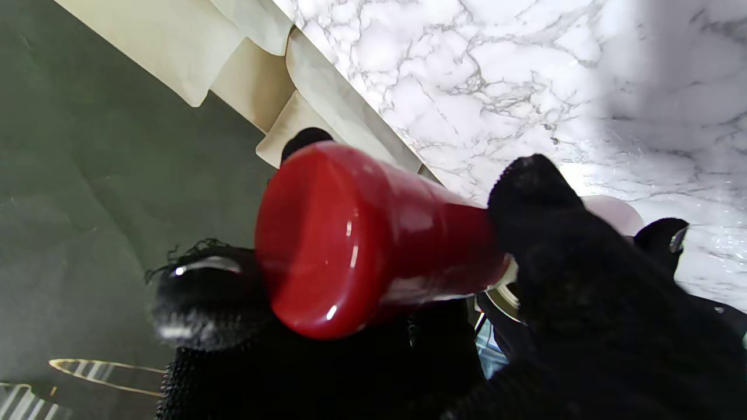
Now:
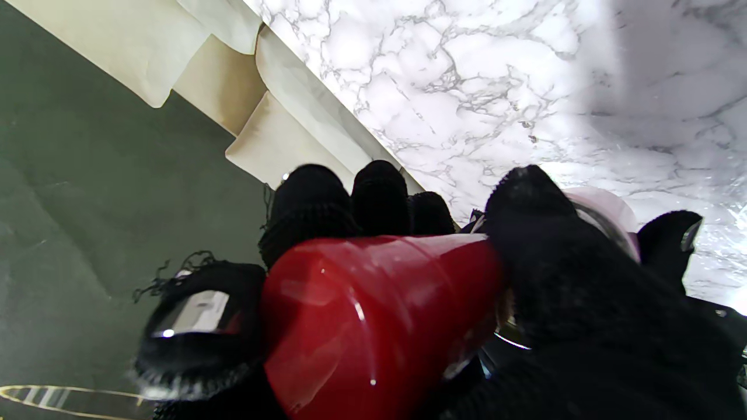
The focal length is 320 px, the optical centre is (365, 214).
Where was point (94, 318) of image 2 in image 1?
[136, 300]
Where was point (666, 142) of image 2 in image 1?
[686, 147]
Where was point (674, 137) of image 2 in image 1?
[694, 142]
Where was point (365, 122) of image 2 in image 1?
[389, 121]
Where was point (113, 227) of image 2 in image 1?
[155, 217]
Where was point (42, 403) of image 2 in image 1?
[89, 376]
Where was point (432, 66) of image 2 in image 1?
[458, 71]
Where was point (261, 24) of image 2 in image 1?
[292, 27]
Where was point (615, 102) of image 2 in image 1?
[635, 108]
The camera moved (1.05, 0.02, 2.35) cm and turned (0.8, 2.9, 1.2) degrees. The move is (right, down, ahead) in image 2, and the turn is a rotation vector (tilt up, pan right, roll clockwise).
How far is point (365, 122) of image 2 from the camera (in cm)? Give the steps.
In image 1: (389, 121)
Lens distortion: small
With the camera's turn undone = (389, 121) rotated by (-0.8, -2.9, -1.2) degrees = (371, 126)
Shift in x = 371 - 365 = 6 px, too small to triangulate
Estimated depth ~ 55.1 cm
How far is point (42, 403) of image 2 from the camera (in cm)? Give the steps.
In image 1: (89, 376)
Lens distortion: too large to triangulate
Estimated depth ~ 45.8 cm
